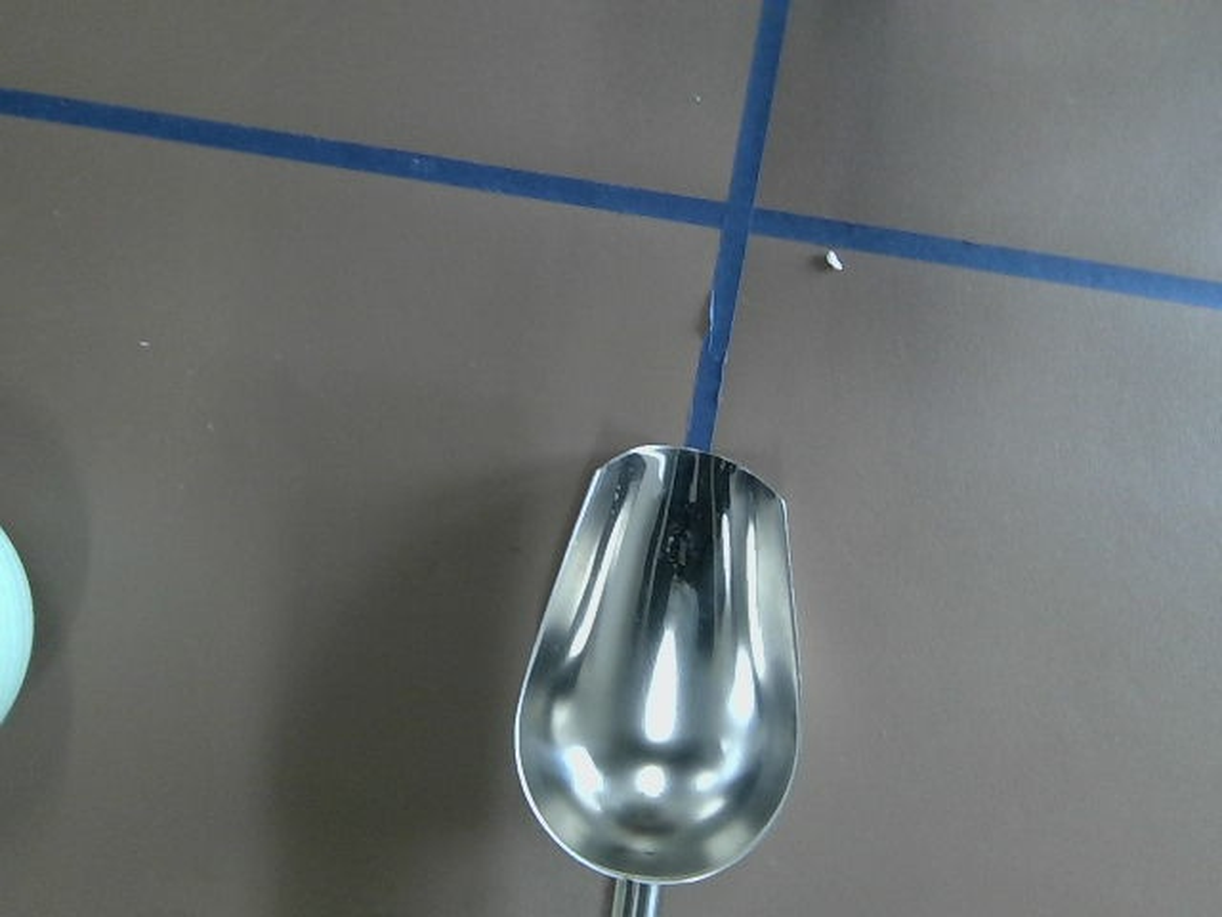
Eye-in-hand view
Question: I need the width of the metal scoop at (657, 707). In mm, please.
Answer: 95mm

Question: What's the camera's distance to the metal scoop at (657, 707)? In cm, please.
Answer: 31.2cm

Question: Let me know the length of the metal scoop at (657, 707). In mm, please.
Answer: 149mm

